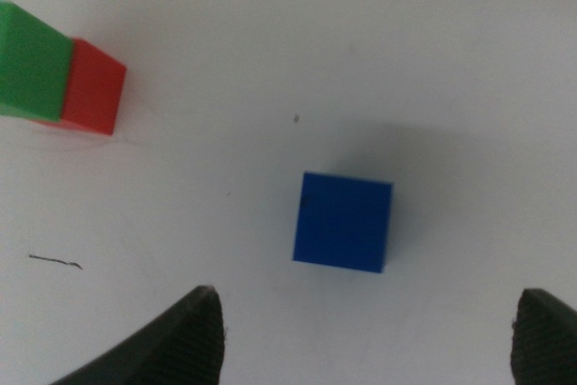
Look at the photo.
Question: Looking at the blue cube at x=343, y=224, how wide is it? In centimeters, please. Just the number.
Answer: 4.8

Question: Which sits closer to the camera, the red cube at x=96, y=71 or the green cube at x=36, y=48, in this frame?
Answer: green cube

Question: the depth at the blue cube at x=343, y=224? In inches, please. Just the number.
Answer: 10.0

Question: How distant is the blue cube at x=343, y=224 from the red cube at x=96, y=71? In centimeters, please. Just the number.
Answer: 18.2

